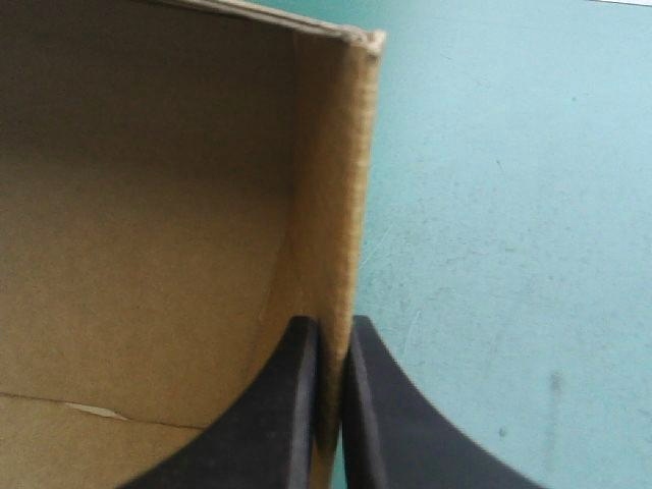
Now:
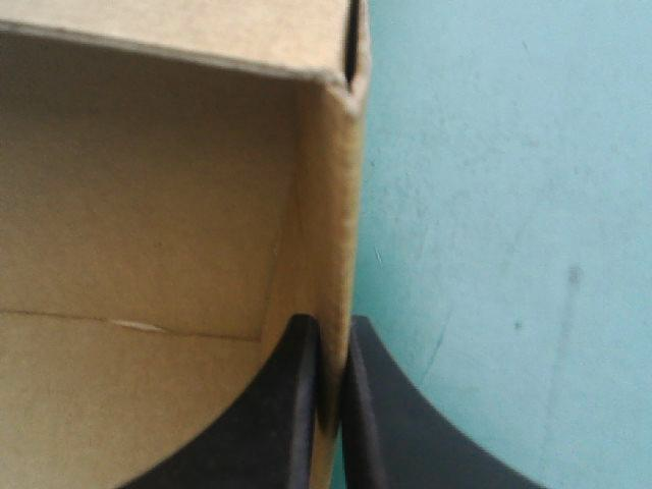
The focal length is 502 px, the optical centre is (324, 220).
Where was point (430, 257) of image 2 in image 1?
[412, 352]
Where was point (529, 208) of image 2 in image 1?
[509, 310]
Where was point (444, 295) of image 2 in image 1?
[426, 395]
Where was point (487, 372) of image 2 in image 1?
hidden
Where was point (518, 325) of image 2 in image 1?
[502, 432]
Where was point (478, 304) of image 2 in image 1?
[461, 406]
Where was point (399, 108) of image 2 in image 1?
[384, 206]
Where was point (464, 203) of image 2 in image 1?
[445, 300]
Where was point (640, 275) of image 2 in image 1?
[619, 385]
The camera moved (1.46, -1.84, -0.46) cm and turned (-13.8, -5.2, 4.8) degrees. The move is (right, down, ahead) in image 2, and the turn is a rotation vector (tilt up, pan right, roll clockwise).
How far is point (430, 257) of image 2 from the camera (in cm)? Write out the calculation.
Same point in image 1: (412, 352)
Lens distortion: small
With the camera's turn undone = (412, 352) rotated by (13.8, 5.2, -4.8) degrees = (462, 220)
Parallax in y = 220 − 257 = -37 px
Pixels from centre = 220 − 220 = 0 px
Depth = (focal length × move down − pixels from centre × move ahead) ÷ parallax = (502 × (-1.84) − 0 × (-0.46)) ÷ (-37) = (-923.68 − 0) ÷ (-37) = -923.68 ÷ (-37) = 25.0 cm
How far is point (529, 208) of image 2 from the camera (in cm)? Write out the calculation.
Same point in image 1: (509, 310)
Lens distortion: small
With the camera's turn undone = (509, 310) rotated by (13.8, 5.2, -4.8) degrees = (563, 171)
Parallax in y = 171 − 208 = -37 px
Pixels from centre = 171 − 220 = -49 px
Depth = (focal length × move down − pixels from centre × move ahead) ÷ parallax = (502 × (-1.84) − (-49) × (-0.46)) ÷ (-37) = (-923.68 − 22.54) ÷ (-37) = -946.22 ÷ (-37) = 25.6 cm
